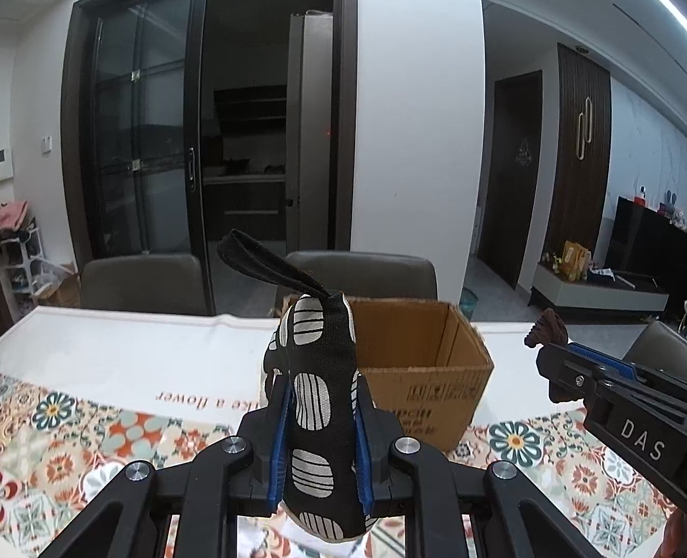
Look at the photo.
- Which of the spot at (264, 223) or the black oven mitt seen at (318, 408) is the shorter distance from the camera?
= black oven mitt seen at (318, 408)
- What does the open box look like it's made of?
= Brown cardboard.
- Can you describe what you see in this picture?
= My gripper is holding a black fabric item with pale striped shapes and a hanging loop, in front of an open box on a table, with chairs, a sliding glass door and a second gripper marked 'DAS' also in view.
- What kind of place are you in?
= I seem to be at a table inside a home.
- Estimate depth: the spot at (184, 159). Give it in centimeters. Leave out the unit.
= 133.8
